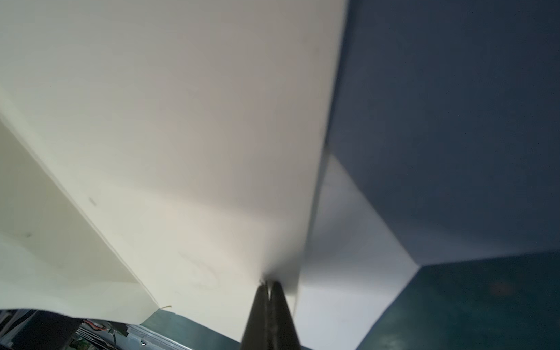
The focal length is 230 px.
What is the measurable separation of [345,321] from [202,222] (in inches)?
3.03

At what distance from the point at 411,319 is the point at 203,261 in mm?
88

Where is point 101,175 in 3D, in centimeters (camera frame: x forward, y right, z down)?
(8.0, -6.6, 0.0)

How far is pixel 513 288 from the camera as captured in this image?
67 millimetres

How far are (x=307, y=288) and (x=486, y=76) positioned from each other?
0.286 ft

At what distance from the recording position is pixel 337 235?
73 millimetres

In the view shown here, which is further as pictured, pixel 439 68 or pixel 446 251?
pixel 446 251

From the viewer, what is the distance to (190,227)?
0.301ft

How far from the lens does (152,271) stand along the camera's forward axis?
0.437 ft

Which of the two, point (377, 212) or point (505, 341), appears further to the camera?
point (505, 341)

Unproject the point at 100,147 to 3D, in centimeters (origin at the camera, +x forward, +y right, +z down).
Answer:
(6.9, -5.8, -0.8)

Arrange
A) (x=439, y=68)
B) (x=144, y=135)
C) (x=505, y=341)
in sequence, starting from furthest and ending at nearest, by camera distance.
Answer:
(x=505, y=341) > (x=144, y=135) > (x=439, y=68)

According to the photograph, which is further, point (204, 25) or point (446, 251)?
point (446, 251)

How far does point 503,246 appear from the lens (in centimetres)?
5.9

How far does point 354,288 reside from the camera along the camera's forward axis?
0.088 meters

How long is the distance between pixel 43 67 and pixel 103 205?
0.056 metres

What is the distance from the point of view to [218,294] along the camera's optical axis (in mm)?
131

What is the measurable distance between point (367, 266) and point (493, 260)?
1.21 inches

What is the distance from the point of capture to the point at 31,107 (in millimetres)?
66

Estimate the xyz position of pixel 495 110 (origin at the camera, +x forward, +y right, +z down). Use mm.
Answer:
(42, 37, -10)

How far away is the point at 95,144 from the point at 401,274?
0.342 ft

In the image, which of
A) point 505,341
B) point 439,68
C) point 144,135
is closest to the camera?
point 439,68

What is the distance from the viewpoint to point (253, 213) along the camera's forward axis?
0.077 m
